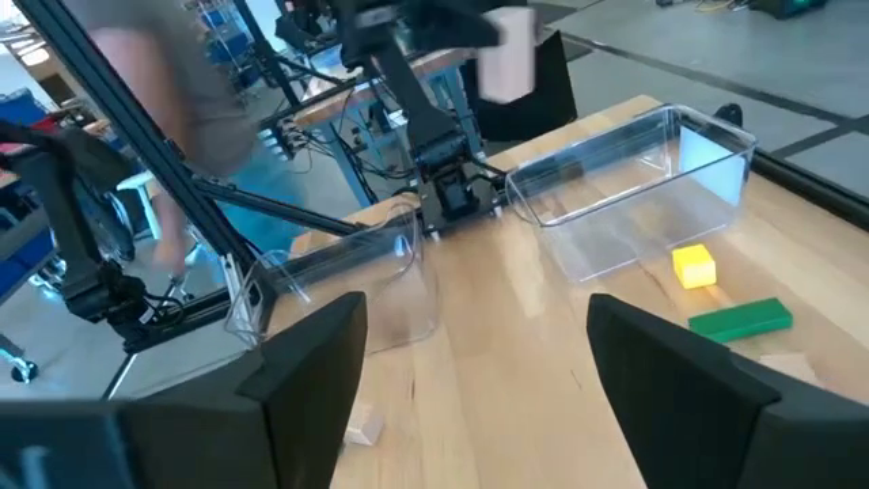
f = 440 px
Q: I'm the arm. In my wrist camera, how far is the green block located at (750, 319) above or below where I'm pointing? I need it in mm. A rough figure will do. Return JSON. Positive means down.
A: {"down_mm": 144}
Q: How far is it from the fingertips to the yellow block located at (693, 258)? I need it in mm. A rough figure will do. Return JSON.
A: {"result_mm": 418}
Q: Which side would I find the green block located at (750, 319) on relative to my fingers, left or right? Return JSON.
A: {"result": "right"}
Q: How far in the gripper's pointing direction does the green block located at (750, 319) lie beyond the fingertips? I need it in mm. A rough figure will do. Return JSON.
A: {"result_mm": 237}
